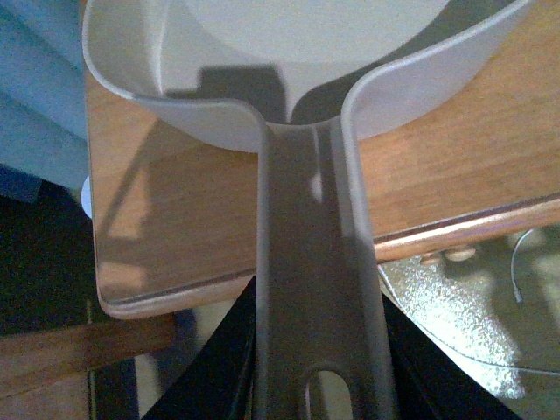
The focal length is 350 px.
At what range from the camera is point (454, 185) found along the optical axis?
0.527 feet

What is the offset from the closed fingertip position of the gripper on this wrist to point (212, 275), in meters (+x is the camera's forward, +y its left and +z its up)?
(0.074, 0.042, -0.009)

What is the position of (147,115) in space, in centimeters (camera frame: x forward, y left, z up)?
(20.7, 7.8, 5.9)

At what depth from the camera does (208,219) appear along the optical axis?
0.183 meters

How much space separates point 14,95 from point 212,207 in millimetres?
466

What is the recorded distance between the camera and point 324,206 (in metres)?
0.109

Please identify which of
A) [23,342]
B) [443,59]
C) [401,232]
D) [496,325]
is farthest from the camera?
[496,325]

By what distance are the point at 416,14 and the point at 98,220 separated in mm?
206

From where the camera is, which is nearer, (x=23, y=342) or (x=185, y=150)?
(x=185, y=150)

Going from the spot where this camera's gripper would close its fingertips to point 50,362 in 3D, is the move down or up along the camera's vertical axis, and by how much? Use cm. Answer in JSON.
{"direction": "down", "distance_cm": 15.9}

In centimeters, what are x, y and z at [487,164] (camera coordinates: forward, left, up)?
(15.9, -9.6, 2.3)

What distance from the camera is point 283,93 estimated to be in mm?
189

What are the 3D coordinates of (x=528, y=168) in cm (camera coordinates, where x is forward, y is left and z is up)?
(15.5, -11.2, 2.1)

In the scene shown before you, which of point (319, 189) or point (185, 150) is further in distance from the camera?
point (185, 150)

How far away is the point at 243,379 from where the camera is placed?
0.210ft

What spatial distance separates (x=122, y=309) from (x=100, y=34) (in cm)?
14.2

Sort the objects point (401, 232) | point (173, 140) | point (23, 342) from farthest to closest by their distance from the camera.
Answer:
1. point (23, 342)
2. point (173, 140)
3. point (401, 232)

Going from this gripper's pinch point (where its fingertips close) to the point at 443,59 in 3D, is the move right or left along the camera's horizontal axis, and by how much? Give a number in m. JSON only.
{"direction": "right", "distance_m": 0.041}

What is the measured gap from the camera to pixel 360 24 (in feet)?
0.617

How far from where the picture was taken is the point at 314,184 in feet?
0.372

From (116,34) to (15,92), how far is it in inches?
15.17

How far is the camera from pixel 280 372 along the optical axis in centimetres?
7.7

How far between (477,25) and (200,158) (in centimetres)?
13.8

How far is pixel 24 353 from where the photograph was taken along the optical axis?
38.9 cm

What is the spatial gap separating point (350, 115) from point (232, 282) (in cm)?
10.6

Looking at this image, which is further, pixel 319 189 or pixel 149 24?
pixel 149 24

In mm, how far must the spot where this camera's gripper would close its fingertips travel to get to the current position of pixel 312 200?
27
